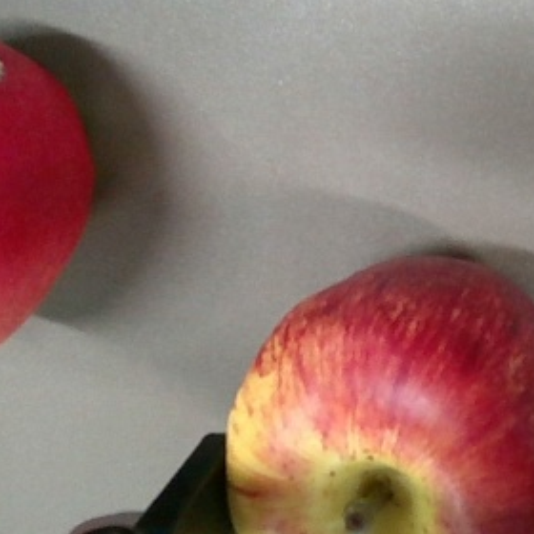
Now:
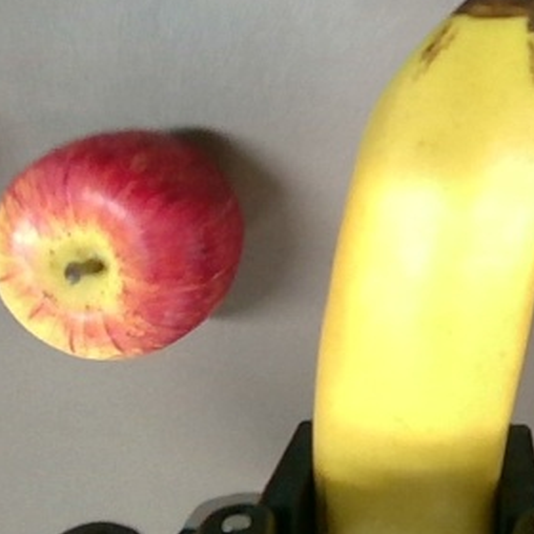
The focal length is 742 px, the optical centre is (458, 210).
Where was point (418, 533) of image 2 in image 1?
out of view
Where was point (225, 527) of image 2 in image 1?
on the gripper
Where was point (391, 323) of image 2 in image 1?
out of view
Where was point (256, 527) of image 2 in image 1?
on the gripper
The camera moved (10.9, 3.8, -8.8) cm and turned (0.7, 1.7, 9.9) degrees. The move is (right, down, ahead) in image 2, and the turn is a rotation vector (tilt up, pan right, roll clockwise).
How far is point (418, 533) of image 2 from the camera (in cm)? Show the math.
In image 1: out of view, so can't triangulate
Depth by eye ≈ 13.0 cm
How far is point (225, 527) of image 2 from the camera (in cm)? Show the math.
In image 1: it moves with the camera, so can't triangulate
Depth by eye ≈ 11.6 cm
